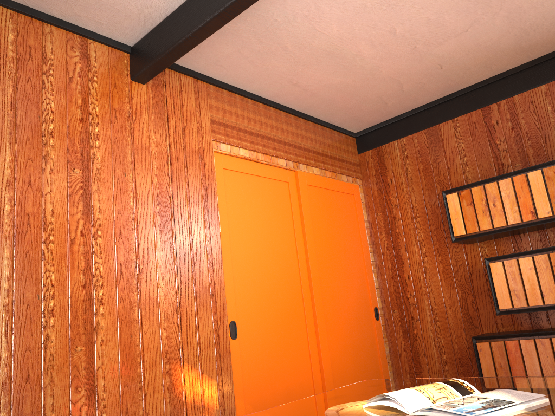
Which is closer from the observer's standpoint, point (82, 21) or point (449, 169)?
point (82, 21)

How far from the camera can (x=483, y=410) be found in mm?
1193

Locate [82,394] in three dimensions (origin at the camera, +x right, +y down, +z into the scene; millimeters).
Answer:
(-864, 828, 2130)

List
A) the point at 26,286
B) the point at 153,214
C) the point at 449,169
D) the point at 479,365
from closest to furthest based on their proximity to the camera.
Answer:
the point at 26,286, the point at 153,214, the point at 479,365, the point at 449,169

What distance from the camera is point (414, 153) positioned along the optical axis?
409 centimetres

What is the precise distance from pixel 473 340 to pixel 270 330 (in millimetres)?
1420

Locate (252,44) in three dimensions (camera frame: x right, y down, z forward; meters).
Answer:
(-0.15, -0.99, 2.91)

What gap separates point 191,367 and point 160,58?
1.67 metres

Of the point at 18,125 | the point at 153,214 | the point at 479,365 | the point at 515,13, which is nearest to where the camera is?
the point at 18,125

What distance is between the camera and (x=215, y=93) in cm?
325

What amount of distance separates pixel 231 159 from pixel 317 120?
3.66ft

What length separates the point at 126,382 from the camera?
7.52 feet

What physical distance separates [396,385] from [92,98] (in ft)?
6.67

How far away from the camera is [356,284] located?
13.1 feet

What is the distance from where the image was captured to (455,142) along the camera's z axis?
3859mm

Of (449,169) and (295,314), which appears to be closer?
(295,314)

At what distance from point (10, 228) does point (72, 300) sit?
42cm

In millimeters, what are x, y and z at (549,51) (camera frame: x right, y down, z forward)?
(1927, -1112, 3408)

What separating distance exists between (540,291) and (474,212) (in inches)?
25.9

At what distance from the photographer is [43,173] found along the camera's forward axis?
2.25 m

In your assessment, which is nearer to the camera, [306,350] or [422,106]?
[306,350]

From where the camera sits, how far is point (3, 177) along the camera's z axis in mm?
2111

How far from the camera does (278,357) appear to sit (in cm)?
315
